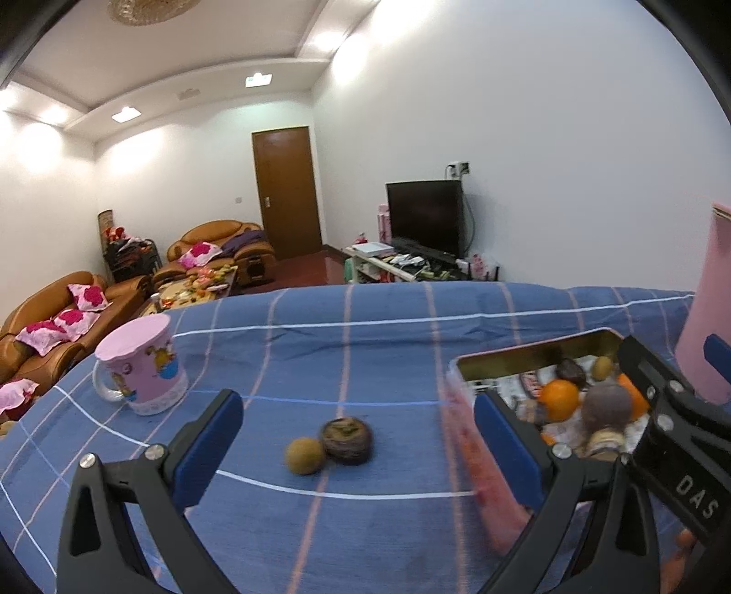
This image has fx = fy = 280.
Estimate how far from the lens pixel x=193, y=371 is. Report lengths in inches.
Approximately 11.7 inches.
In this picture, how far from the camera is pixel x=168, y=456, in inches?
Approximately 2.3 inches.
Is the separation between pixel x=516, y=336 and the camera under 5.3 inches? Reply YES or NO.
NO.
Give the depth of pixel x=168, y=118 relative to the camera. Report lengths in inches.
Approximately 105.9 inches.
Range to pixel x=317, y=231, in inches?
Approximately 169.1 inches.
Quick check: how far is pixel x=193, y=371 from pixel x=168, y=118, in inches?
Approximately 182.1 inches.
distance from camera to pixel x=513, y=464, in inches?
Approximately 2.7 inches.
